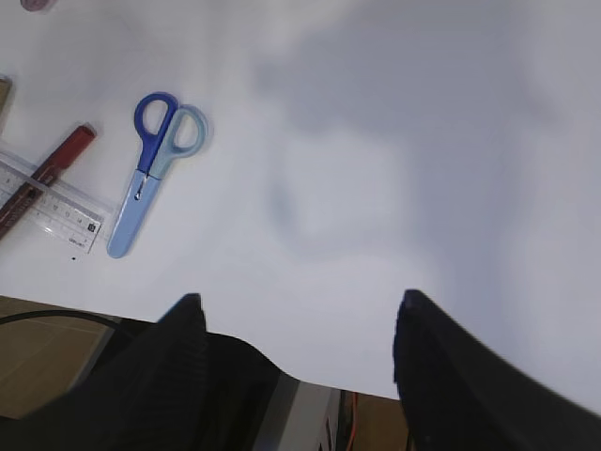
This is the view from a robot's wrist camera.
If this photo were placed immediately to the left of another photo, would the ruler near (57, 213) be closer to the join than to this photo's outer edge?
Answer:
no
Suppose someone exchanges the positions of the ruler near (57, 213) and the blue scissors near (160, 147); where would the blue scissors near (160, 147) sit relative to the ruler near (57, 213) in the photo, right or left?
Answer:
left
Would it be wrong to say the gripper is to the right of the blue scissors near (160, 147) in the wrist camera image?
Answer:
no
